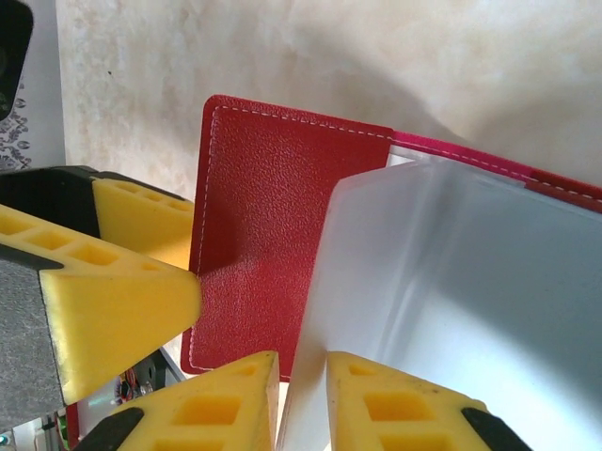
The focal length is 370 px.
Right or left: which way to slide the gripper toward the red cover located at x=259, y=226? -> left
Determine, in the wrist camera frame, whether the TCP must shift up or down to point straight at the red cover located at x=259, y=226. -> up
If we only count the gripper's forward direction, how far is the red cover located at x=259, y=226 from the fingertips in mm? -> around 40 millimeters
